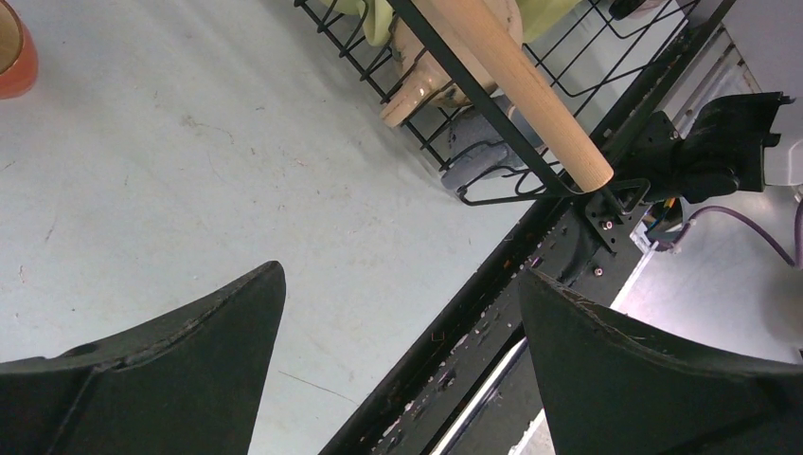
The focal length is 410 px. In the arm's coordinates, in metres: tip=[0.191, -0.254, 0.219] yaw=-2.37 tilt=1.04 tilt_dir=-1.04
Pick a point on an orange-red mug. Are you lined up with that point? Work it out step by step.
Orange-red mug: pixel (21, 71)
Spot straight below the gripper: (308, 277)
Offset right in the image ≈ -0.186 m
Offset up in the image ≈ 0.128 m
Image right, in the arm's axes = (cos(yaw), sin(yaw)) = (cos(-2.37), sin(-2.37)) = (-0.717, -0.697)
Image up, in the arm's axes = (-sin(yaw), cos(yaw)) = (0.697, -0.717)
Move = offset right * image right + offset up * image up = -0.186 * (-0.717, -0.697) + 0.128 * (0.697, -0.717) = (0.223, 0.038) m
New position = tip + move = (0.191, -0.254) + (0.223, 0.038) = (0.414, -0.216) m
Distance to move = sqrt(0.223^2 + 0.038^2) = 0.226 m
Lined up (within 0.02 m)? 0.226 >= 0.02, so no
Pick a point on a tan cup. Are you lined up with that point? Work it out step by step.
Tan cup: pixel (427, 80)
Spot straight below the gripper: (308, 277)
Offset right in the image ≈ 0.072 m
Offset up in the image ≈ 0.148 m
Image right, in the arm's axes = (cos(yaw), sin(yaw)) = (cos(-2.37), sin(-2.37)) = (-0.717, -0.697)
Image up, in the arm's axes = (-sin(yaw), cos(yaw)) = (0.697, -0.717)
Move = offset right * image right + offset up * image up = 0.072 * (-0.717, -0.697) + 0.148 * (0.697, -0.717) = (0.052, -0.156) m
New position = tip + move = (0.191, -0.254) + (0.052, -0.156) = (0.243, -0.410) m
Distance to move = sqrt(0.052^2 + (-0.156)^2) = 0.164 m
Lined up (within 0.02 m)? 0.164 >= 0.02, so no
